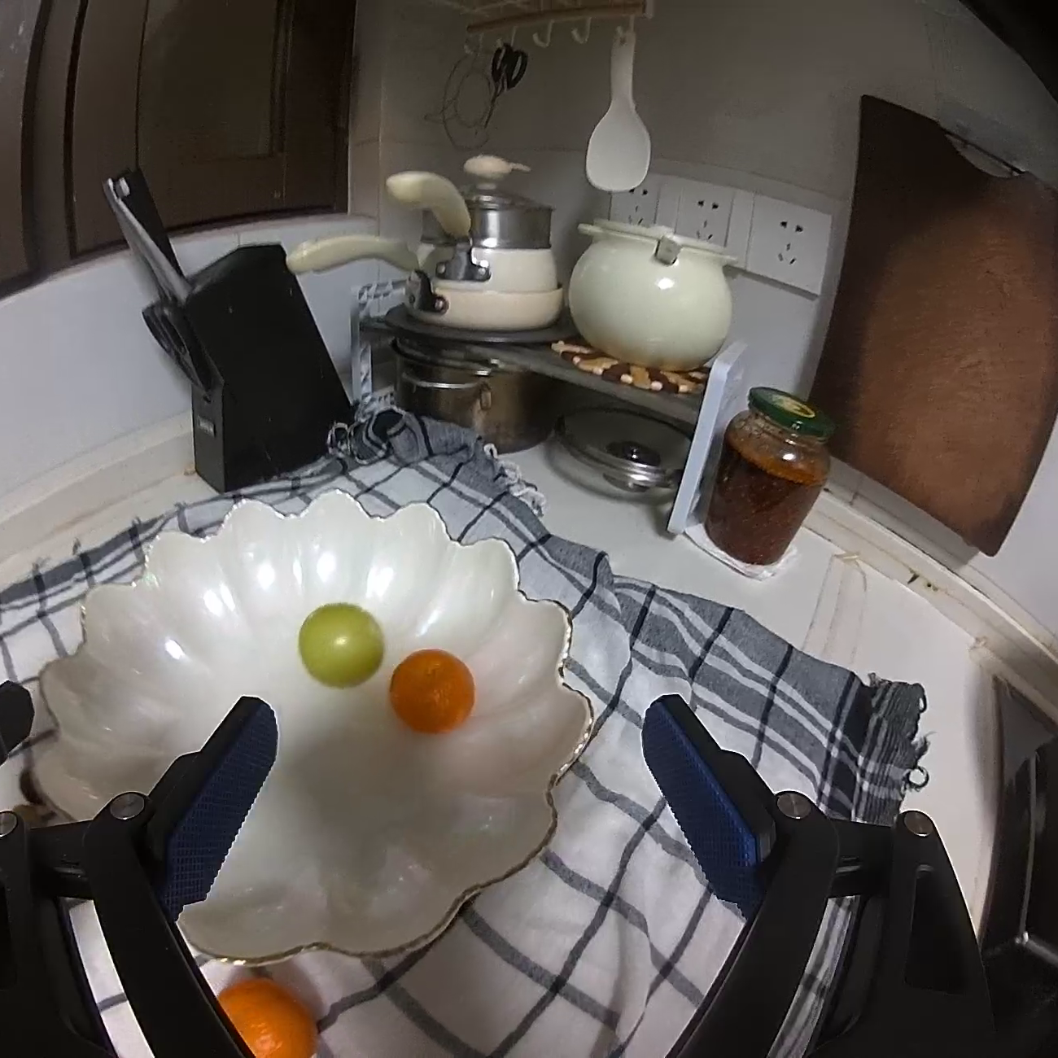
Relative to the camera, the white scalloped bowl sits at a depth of 22.1 cm.
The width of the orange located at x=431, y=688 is 4.6 cm.
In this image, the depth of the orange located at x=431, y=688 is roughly 25.2 cm.
